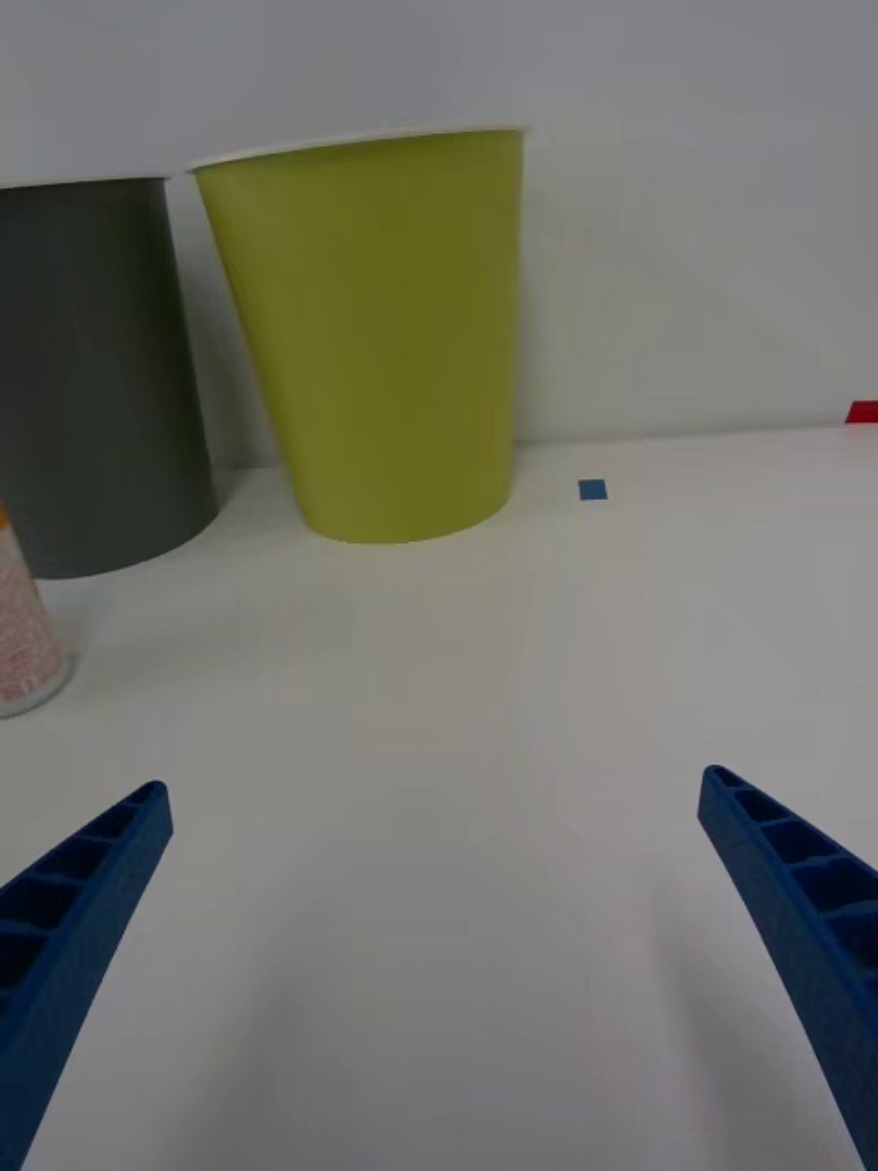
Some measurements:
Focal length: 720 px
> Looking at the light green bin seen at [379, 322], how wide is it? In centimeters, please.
16.6 centimeters.
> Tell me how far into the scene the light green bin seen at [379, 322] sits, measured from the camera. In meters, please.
0.399 meters.
